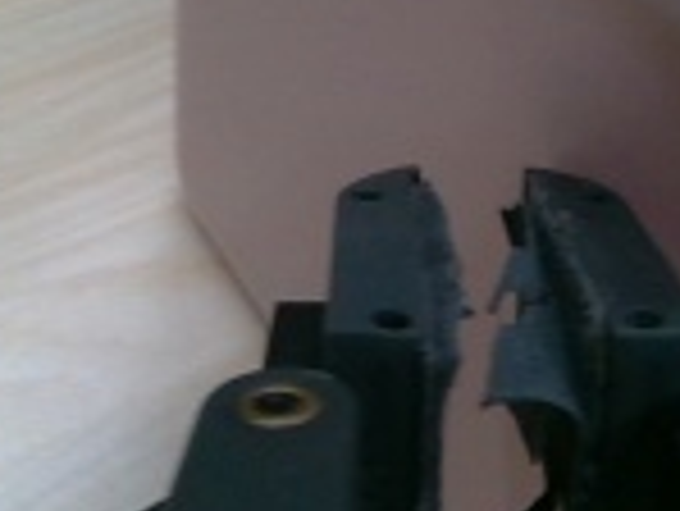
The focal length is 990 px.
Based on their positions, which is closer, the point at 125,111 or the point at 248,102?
the point at 248,102

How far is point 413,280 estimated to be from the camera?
0.087 meters

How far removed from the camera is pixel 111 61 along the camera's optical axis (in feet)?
0.794

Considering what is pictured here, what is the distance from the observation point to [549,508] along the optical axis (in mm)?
86

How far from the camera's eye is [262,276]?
0.644 ft

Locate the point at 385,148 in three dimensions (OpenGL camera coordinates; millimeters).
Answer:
(7, 15, -141)

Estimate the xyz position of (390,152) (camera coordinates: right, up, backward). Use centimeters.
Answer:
(0.7, 1.5, -14.1)

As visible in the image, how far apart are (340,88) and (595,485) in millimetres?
84

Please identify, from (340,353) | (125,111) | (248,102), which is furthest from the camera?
(125,111)

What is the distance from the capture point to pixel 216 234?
0.208m

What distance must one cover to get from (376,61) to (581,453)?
0.226ft

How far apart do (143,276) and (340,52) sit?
3.25 inches

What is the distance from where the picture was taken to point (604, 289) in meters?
0.081

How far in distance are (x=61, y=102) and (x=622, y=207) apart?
16.9 cm

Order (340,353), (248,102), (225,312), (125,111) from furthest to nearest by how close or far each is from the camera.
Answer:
(125,111), (225,312), (248,102), (340,353)

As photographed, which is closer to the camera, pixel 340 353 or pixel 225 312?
pixel 340 353

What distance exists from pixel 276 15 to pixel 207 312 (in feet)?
0.224

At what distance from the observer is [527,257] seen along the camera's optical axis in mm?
98

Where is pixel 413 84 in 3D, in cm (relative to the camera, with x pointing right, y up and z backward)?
(0.9, 2.2, -12.5)

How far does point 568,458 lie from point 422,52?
0.185 ft

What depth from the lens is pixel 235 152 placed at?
0.187 meters

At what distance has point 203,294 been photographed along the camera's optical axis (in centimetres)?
20.5
